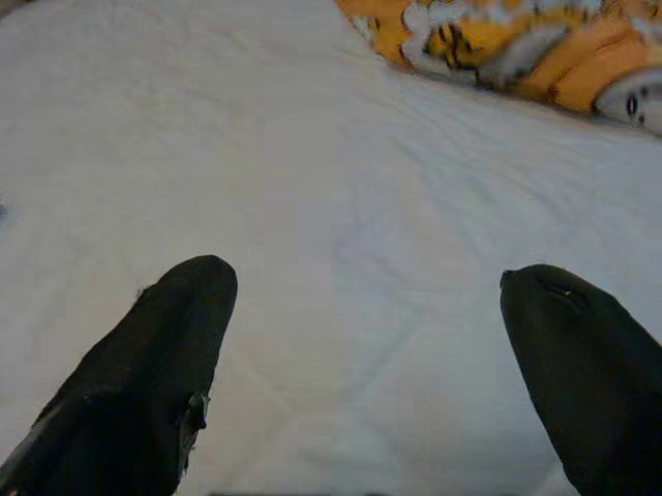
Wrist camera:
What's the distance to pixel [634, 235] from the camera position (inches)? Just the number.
13.4

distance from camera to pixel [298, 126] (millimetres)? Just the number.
491

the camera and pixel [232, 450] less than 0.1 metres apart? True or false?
false

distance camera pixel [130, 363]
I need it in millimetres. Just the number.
62

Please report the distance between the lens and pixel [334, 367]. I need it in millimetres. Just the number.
273

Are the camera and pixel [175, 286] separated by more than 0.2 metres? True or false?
false

